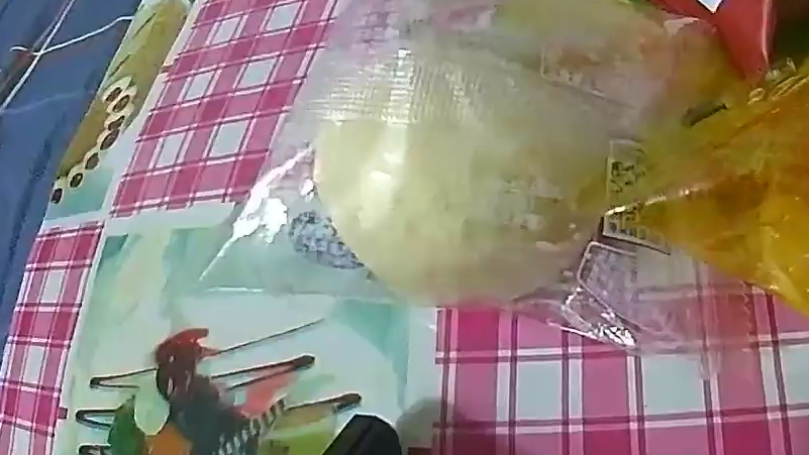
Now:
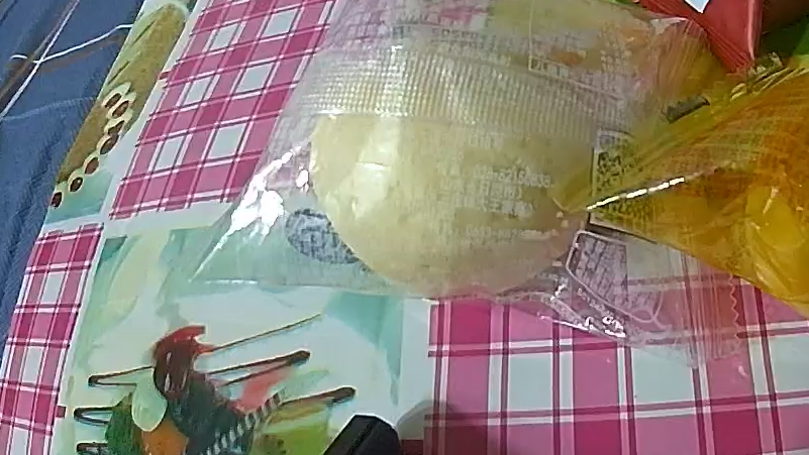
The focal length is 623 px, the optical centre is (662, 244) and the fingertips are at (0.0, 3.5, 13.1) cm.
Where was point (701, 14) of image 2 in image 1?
[714, 14]
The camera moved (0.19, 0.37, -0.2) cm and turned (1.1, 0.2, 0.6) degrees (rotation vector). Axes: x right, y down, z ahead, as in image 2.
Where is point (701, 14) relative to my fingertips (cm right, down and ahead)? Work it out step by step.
In image 1: (714, 14)
Lens distortion: small
Corrected for the turn = (714, 14) rotated by (-1.1, -0.2, -0.6) degrees = (709, 27)
Parallax in y = 27 − 14 = 13 px
Pixels from centre = 27 − 244 = -217 px
Depth = (focal length × move down − pixels from centre × move ahead) ÷ parallax = (623 × 0.37 − (-217) × (-0.2)) ÷ 13 = (230.51 − 43.4) ÷ 13 = 187.11 ÷ 13 = 14.4 cm
Right of the camera ≈ 1.0 cm
Down from the camera ≈ -5.6 cm
From the fingertips = (right, down, depth) − fingertips = (1.0, -5.6, 14.4) − (0.0, 3.5, 13.1) = (1.0, -9.1, 1.3) cm
Between the fingers? no
